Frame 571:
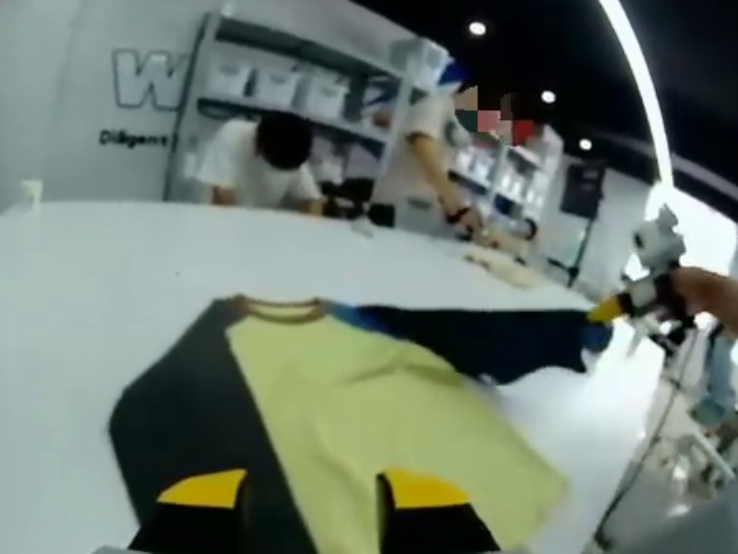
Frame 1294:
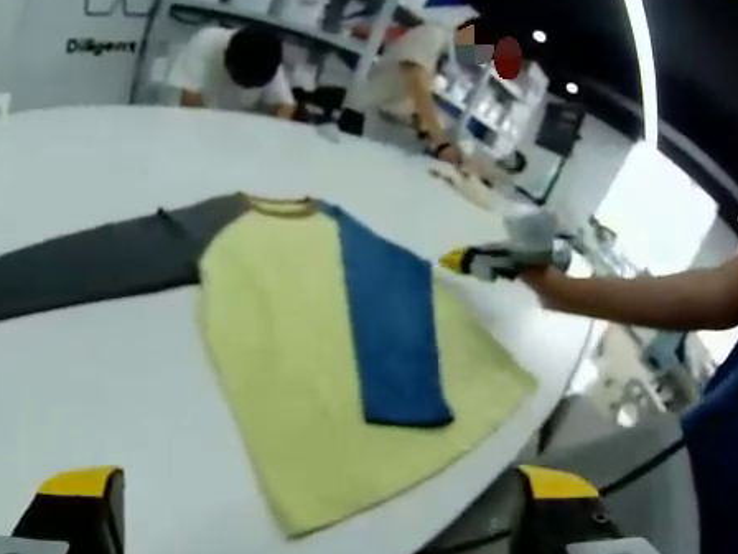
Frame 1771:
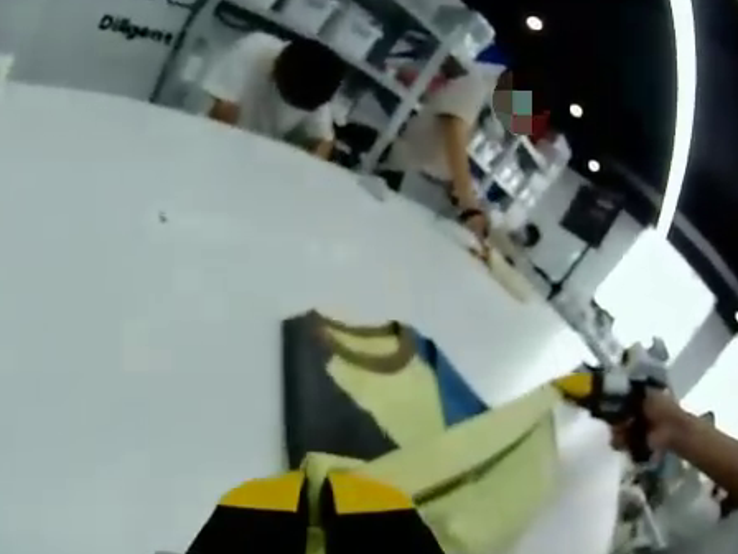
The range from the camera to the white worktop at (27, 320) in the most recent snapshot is 5.6 inches.
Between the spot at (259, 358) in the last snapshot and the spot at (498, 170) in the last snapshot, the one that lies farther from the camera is the spot at (498, 170) in the last snapshot.
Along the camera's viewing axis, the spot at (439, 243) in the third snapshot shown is 41.5 inches out.
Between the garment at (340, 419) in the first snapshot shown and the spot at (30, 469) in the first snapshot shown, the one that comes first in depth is the spot at (30, 469) in the first snapshot shown.
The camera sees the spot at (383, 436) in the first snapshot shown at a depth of 11.9 inches.
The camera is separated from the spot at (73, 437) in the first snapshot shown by 6.8 inches.
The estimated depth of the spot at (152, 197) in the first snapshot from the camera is 90.3 inches.
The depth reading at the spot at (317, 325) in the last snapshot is 12.8 inches.
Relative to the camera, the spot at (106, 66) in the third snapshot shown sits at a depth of 61.8 inches.
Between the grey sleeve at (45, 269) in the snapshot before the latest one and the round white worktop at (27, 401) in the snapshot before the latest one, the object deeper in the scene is the grey sleeve.
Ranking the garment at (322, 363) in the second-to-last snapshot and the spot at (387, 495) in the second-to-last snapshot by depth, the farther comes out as the garment at (322, 363) in the second-to-last snapshot.
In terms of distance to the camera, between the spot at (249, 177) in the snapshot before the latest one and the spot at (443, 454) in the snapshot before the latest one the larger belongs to the spot at (249, 177) in the snapshot before the latest one.
